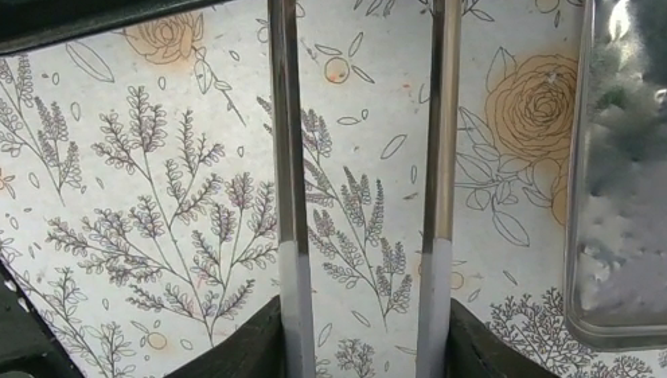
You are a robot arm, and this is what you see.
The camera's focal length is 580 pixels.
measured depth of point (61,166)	23.9cm
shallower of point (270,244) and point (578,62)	point (578,62)
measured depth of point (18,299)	26.5cm
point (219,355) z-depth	9.9cm
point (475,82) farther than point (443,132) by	8.3cm
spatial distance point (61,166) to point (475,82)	16.5cm
